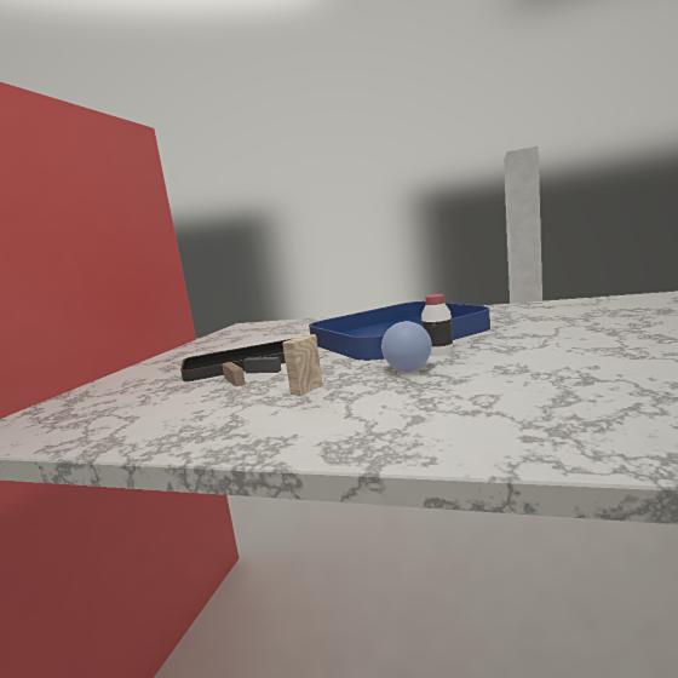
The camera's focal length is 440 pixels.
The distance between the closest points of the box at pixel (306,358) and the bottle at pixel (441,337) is 19.5 centimeters.
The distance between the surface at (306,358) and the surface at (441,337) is 23.1 centimeters.
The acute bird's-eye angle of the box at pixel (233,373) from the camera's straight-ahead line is 28 deg.
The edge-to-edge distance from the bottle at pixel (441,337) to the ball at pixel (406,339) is 4.3 centimeters.
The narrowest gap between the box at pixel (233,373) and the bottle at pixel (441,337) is 29.6 centimeters.
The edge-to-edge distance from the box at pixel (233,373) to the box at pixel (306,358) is 10.8 centimeters.
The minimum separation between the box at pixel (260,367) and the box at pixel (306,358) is 10.3 centimeters.
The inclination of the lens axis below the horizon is 12 deg.
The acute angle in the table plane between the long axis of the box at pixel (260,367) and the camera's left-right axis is 21 deg.
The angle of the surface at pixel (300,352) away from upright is 1 deg.
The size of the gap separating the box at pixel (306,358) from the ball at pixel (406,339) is 9.4 centimeters.
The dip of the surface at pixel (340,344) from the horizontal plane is 90 deg.
